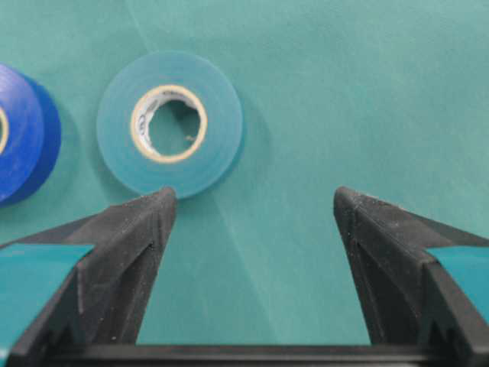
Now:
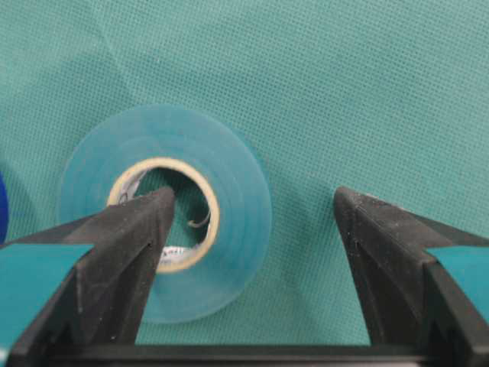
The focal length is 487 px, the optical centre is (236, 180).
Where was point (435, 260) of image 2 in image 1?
on the gripper
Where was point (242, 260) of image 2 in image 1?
[224, 154]
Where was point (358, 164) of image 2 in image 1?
[307, 95]
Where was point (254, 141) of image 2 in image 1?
[234, 82]
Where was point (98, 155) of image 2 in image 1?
[125, 86]
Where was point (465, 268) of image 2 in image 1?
on the gripper
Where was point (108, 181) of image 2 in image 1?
[131, 103]
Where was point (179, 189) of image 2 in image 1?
[181, 118]
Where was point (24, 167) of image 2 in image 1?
[72, 107]
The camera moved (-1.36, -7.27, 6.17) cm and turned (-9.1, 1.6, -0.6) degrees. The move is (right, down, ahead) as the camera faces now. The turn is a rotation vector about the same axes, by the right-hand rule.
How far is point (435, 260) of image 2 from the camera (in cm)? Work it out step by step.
In image 1: it moves with the camera, so can't triangulate
Depth ≈ 9.6 cm
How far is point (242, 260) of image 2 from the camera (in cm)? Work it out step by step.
In image 1: (224, 154)
Lens distortion: small
Without the rotation = (224, 154) rotated by (9.1, -1.6, 0.6) degrees = (211, 75)
Parallax in y = 75 - 260 = -185 px
Pixels from centre = 75 - 180 = -105 px
Depth = (focal length * move down - pixels from centre * move ahead) / parallax = (487 * (-7.27) - (-105) * 6.17) / (-185) = (-3540.49 - (-647.85)) / (-185) = -2892.64 / (-185) = 15.6 cm
